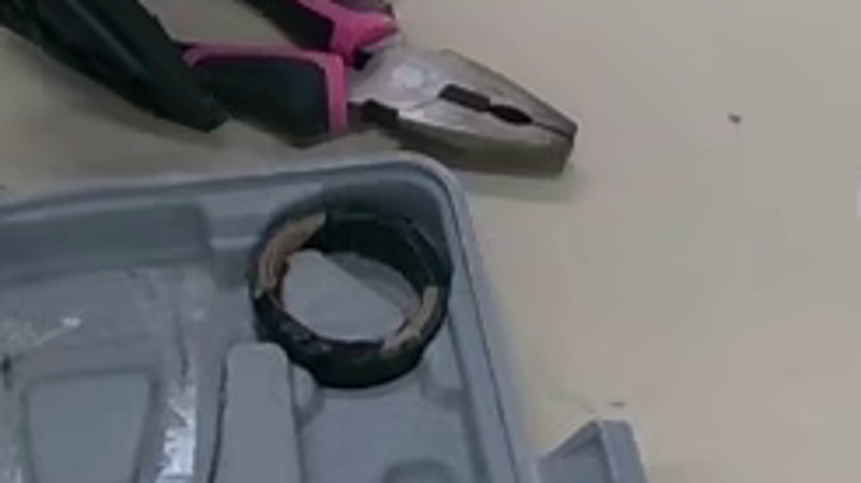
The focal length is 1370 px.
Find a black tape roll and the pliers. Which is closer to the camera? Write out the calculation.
Black tape roll: pixel (355, 232), depth ≈ 31.3 cm
Pliers: pixel (355, 75), depth ≈ 34.6 cm
Compare the depths: 31.3 < 34.6
Closer: black tape roll
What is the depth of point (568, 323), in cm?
30.7
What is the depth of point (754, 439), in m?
0.286
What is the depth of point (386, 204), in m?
0.318
